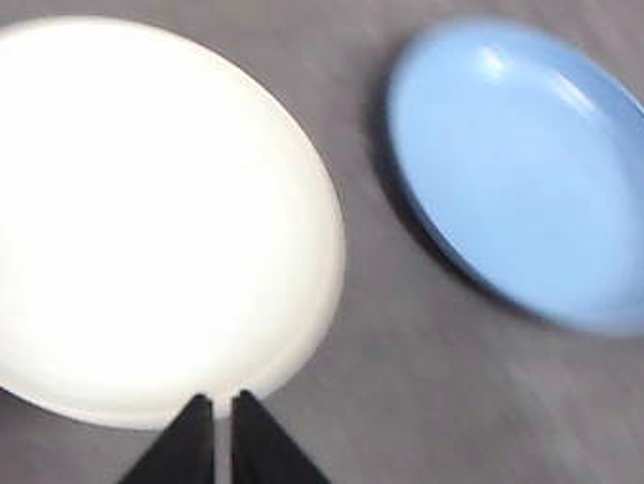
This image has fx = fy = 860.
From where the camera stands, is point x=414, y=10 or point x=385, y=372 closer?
Point x=385, y=372.
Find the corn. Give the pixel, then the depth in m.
I can't tell, because I don't see any corn.
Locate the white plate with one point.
x=111, y=216
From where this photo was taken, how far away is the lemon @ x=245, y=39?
No lemon in view, so I can't say.
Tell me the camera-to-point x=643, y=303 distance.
0.493 m.
